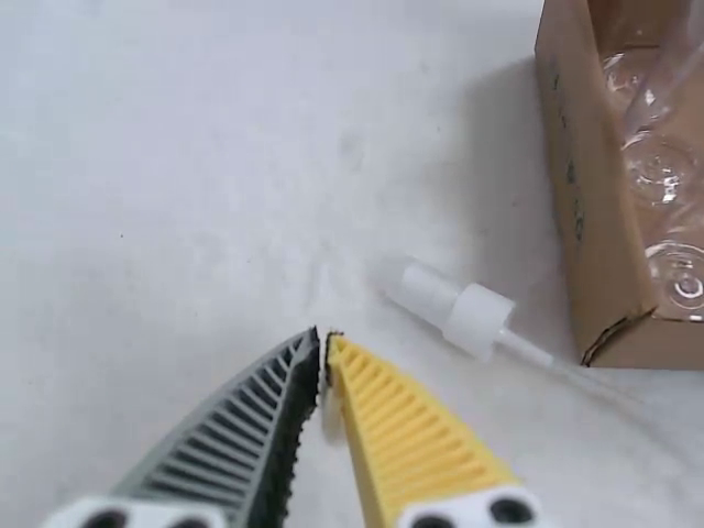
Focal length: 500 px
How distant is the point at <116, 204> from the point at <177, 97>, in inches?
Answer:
2.6
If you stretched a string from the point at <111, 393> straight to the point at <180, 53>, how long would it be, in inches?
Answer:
7.2
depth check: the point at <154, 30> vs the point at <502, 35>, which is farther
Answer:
point at <154, 30>
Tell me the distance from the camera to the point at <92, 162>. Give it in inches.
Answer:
9.5
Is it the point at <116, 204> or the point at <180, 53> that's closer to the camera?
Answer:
point at <116, 204>
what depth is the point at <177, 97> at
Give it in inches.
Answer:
10.0
